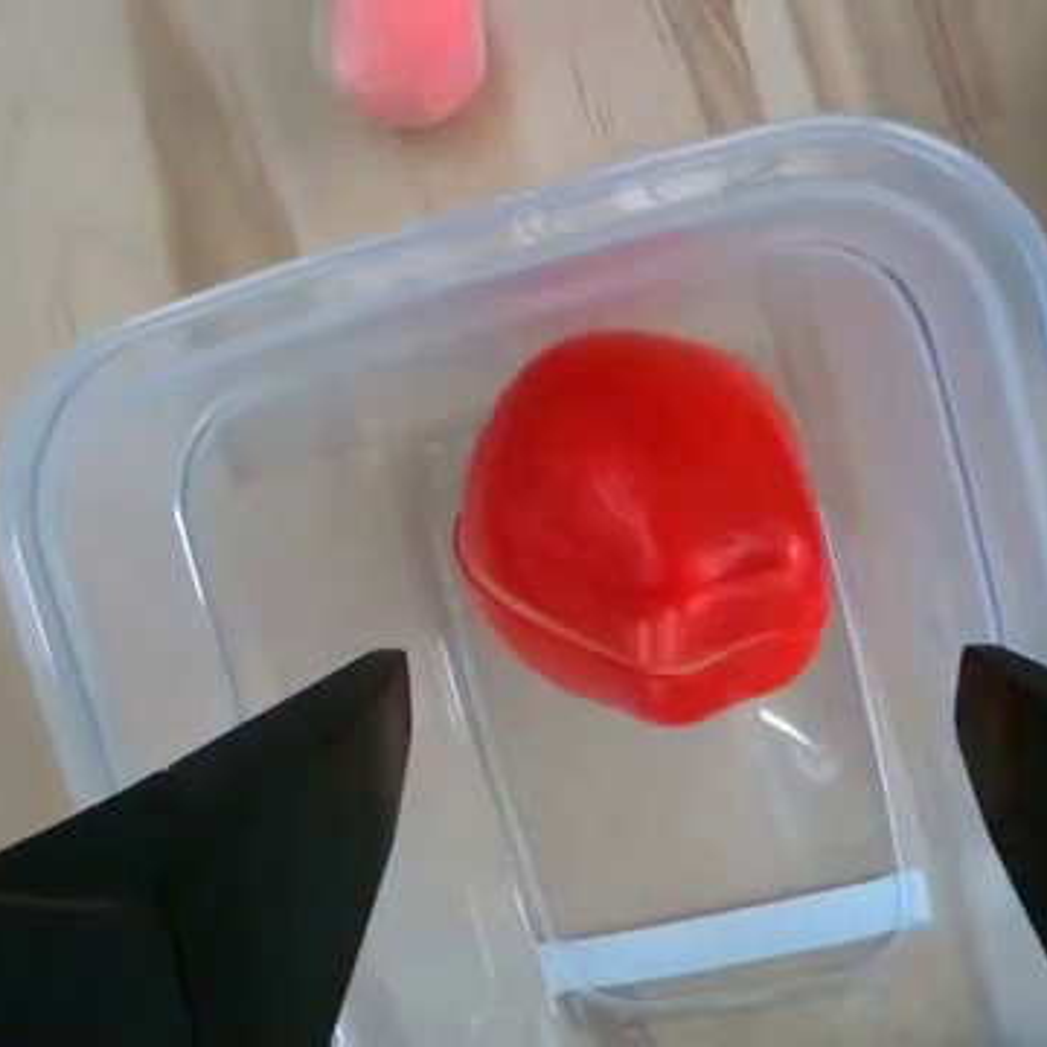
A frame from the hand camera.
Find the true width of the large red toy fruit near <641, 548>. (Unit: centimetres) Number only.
5.2
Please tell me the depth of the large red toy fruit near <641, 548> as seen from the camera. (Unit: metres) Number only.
0.128
